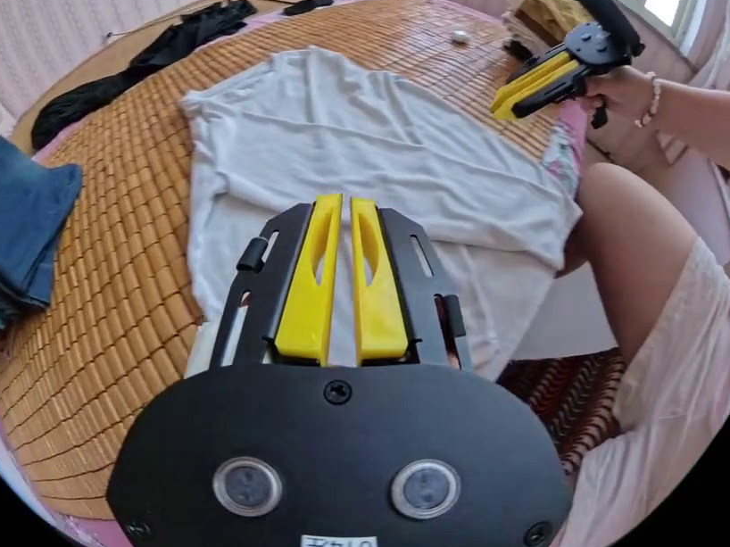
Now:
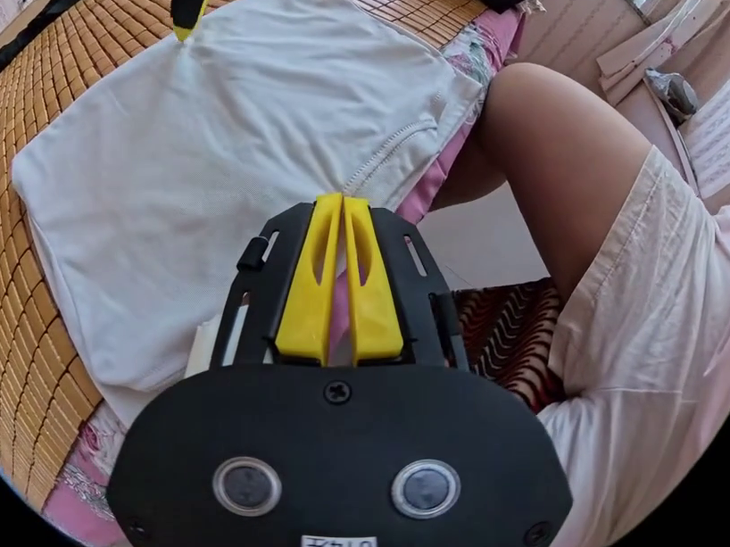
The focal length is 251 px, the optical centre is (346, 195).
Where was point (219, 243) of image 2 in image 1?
hidden
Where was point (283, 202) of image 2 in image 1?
[461, 306]
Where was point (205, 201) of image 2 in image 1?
hidden
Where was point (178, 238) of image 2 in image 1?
hidden
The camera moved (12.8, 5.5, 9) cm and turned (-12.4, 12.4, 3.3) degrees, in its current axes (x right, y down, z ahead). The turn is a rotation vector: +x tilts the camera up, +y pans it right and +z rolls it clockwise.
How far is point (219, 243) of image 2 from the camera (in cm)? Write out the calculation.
Match in image 1: hidden, so can't triangulate
Estimated depth ≈ 18.3 cm
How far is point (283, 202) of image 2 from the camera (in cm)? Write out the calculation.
Match in image 1: (461, 306)
Lens distortion: too large to triangulate
Estimated depth ≈ 20.3 cm
